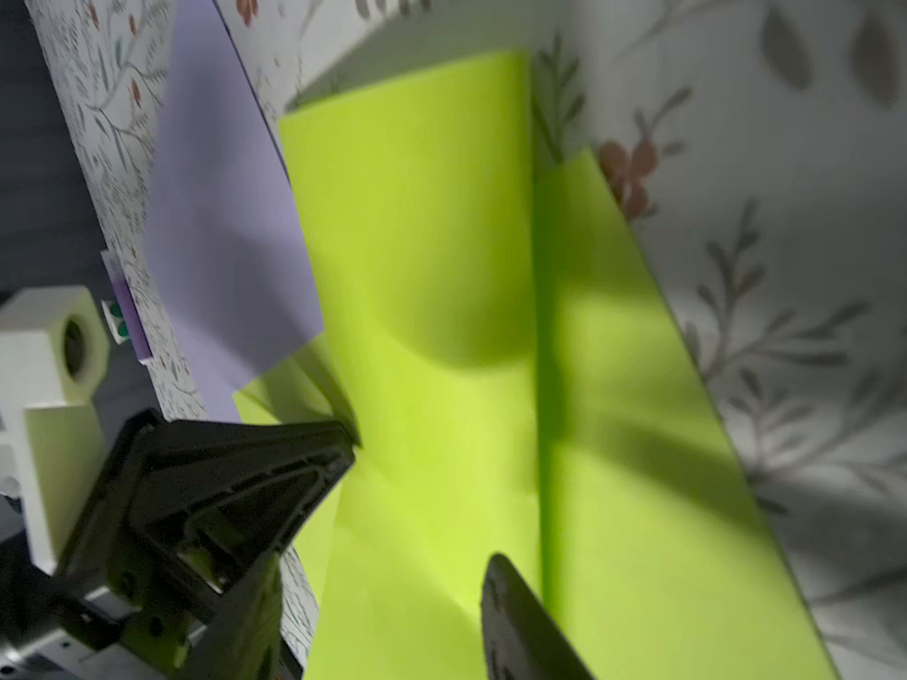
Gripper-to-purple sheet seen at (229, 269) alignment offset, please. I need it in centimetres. Left by 8.8 cm; up by 0.1 cm.
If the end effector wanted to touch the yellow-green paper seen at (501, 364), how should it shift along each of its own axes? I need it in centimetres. Right by 2.6 cm; up by 3.3 cm; forward by 2.7 cm.
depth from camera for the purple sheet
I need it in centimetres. 24.7 cm.
